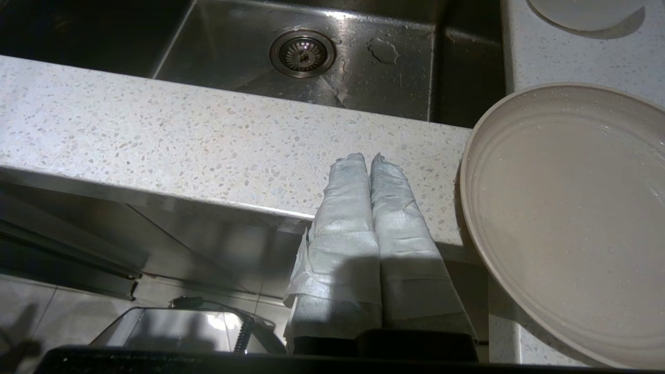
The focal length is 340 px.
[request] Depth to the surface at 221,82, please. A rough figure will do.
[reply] 583 millimetres
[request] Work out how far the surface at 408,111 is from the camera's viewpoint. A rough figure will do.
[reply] 550 millimetres
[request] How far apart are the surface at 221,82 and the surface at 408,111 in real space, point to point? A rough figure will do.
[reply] 326 millimetres
